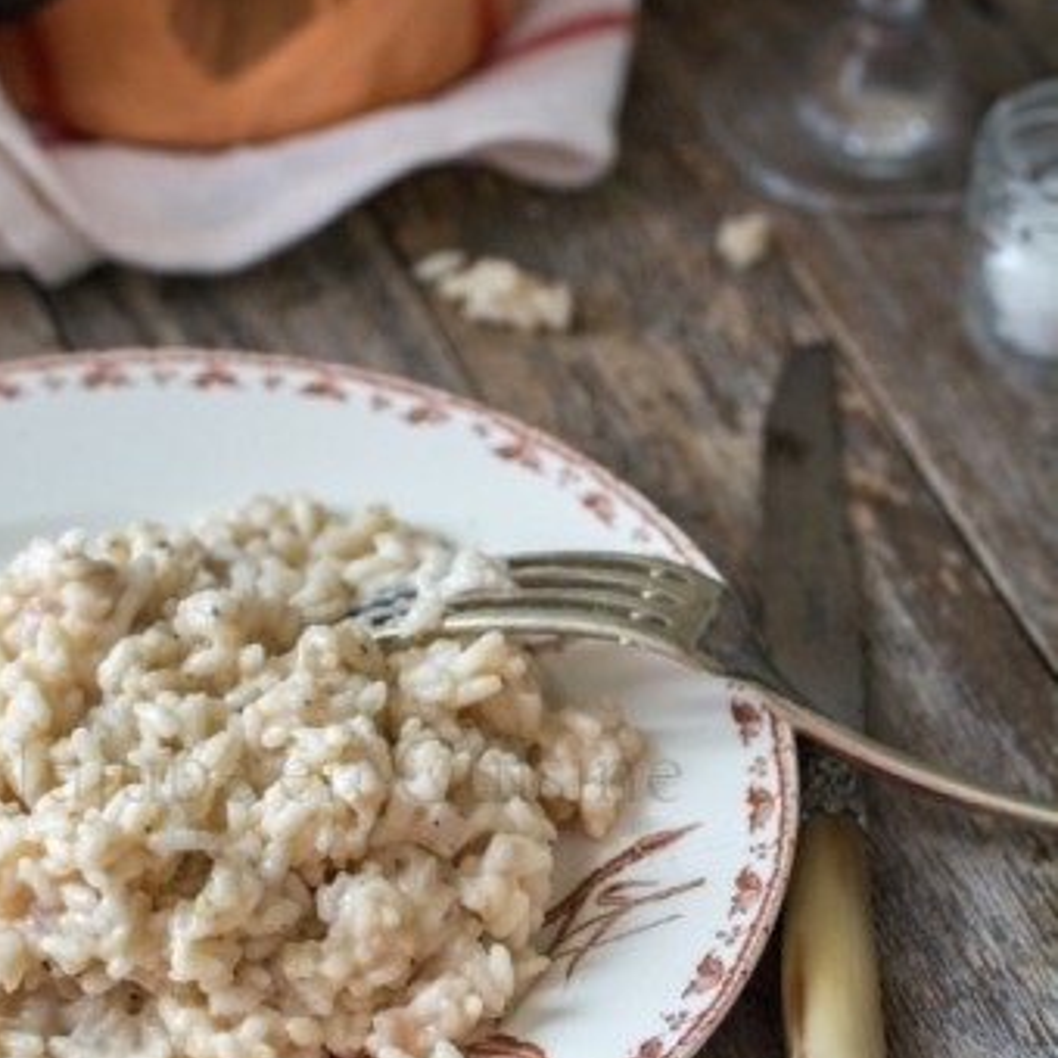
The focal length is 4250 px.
How much does the fork tine at (539, 617) measure along its longest side? (in mm) Just the number.

59

wondering how long the wine glass base is
(in mm) Just the number.

67

Compute the norm of the vector from the wine glass base at (838, 119) to the fork tine at (539, 617). (in mm) Just the number.

256

Estimate depth: the wine glass base. (in mm) Just the number.

1050

